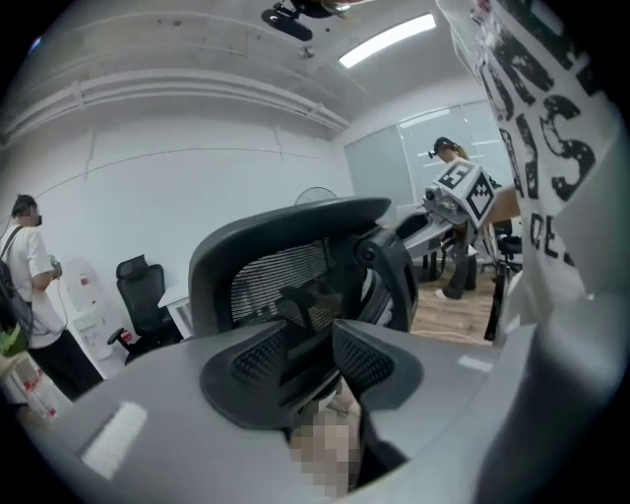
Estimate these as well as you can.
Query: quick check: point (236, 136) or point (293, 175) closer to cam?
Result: Point (236, 136) is closest.
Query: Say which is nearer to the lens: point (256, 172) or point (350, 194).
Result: Point (256, 172), by the look of it.
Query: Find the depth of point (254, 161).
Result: It's roughly 5.7 ft from the lens.
